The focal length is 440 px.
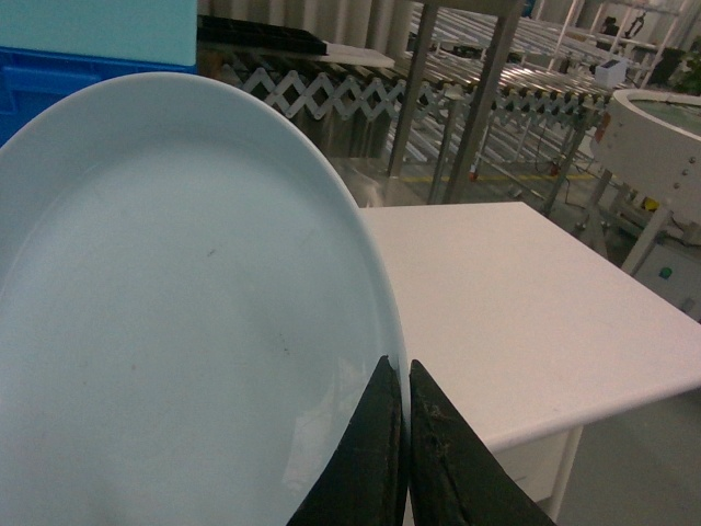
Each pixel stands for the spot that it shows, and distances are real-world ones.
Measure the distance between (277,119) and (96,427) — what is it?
0.108 meters

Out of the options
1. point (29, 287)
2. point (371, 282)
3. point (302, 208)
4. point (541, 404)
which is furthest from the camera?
point (541, 404)

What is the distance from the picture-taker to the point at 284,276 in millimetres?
121

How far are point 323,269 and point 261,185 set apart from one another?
0.032m

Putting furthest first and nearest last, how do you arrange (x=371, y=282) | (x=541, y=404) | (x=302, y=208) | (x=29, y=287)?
(x=541, y=404)
(x=29, y=287)
(x=302, y=208)
(x=371, y=282)

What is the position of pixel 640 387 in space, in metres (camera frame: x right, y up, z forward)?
(0.355, -0.144, 0.543)

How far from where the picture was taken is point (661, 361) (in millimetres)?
595

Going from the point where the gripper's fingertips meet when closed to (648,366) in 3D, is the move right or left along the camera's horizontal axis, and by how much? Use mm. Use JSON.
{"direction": "right", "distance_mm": 383}

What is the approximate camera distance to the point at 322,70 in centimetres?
163.9

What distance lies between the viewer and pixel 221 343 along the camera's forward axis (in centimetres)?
12.7

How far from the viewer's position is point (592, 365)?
564 mm

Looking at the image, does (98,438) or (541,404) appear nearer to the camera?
(98,438)

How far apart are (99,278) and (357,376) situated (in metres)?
0.095

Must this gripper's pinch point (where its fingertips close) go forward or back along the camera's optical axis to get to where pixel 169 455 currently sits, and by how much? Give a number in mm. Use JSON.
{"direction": "forward", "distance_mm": 26}

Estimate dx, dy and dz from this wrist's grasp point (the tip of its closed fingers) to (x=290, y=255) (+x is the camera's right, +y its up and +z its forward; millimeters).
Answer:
(-27, 27, 20)

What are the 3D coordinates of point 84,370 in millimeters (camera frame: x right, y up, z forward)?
(-86, -31, 139)

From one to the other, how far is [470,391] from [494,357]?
0.247ft

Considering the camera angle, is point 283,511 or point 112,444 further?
point 112,444

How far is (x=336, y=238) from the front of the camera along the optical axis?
0.105 meters

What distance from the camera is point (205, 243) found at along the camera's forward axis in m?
0.133

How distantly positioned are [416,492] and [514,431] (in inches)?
16.72

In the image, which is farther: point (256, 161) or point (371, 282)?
point (256, 161)

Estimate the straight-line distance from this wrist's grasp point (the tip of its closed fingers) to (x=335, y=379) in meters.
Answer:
0.018

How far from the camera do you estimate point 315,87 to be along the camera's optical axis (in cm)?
163.7

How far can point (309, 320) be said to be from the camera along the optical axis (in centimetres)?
11.7

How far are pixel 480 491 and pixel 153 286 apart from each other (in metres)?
0.113

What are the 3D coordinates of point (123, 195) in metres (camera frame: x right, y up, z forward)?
(-0.076, 0.025, 0.143)
